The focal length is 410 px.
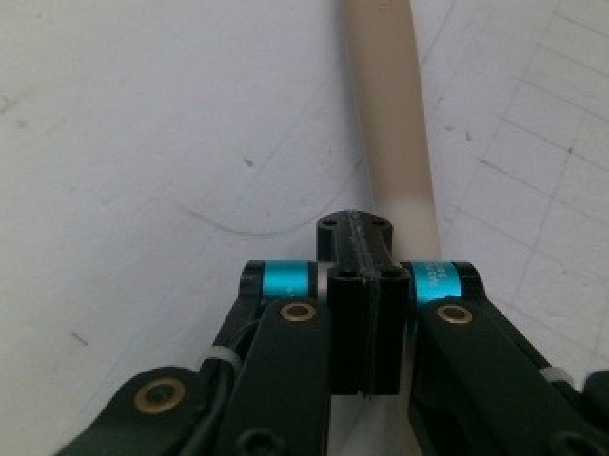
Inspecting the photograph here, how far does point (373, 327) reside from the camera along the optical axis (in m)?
0.08

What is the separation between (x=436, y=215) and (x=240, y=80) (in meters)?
0.08

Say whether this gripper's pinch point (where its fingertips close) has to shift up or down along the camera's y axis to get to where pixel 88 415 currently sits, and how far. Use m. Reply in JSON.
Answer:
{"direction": "down", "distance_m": 0.038}

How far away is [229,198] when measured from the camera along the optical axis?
0.12m

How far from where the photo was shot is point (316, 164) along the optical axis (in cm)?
12.9

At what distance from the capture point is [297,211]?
12.3cm

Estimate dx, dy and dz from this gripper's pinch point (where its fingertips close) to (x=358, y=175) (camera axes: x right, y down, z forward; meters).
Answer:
(0.006, -0.024, 0.014)

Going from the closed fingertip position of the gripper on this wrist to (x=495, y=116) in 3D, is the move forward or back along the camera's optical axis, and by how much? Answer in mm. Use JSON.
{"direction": "forward", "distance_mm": 25}

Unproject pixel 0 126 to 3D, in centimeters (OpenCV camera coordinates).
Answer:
(-9.5, -3.2, 13.0)

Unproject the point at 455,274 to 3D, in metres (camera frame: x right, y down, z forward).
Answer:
(0.030, 0.009, 0.080)

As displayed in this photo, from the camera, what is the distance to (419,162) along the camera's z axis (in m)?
0.12

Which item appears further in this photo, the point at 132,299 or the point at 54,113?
the point at 54,113

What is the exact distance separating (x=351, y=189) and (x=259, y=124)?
1.45 inches

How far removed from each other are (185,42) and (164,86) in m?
0.02

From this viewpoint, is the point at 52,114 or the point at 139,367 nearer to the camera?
the point at 139,367

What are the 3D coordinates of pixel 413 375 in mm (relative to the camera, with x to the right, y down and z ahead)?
(20, 27, 75)

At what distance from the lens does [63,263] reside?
114 millimetres

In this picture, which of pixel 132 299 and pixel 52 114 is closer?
pixel 132 299

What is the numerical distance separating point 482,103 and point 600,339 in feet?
0.27

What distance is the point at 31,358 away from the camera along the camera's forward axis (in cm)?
10.5

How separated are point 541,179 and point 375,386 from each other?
0.302 feet

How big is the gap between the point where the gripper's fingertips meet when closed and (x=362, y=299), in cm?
3.8

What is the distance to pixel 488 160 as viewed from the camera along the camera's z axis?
0.431 ft

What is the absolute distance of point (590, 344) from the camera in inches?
4.34

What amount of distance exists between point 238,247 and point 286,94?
2.22 inches
